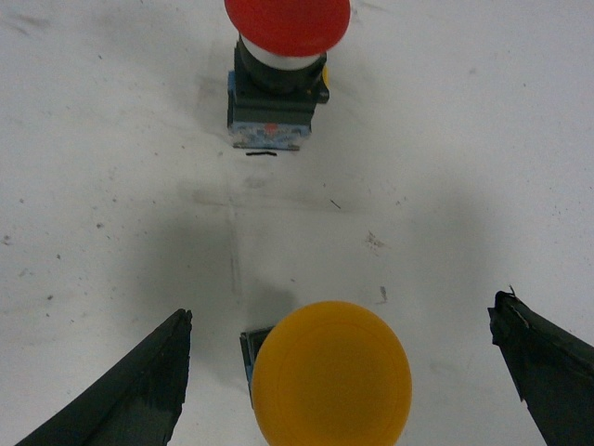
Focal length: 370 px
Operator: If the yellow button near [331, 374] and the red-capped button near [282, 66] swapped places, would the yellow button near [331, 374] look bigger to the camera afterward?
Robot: No.
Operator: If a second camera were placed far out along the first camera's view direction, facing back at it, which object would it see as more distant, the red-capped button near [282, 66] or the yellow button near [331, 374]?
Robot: The yellow button.
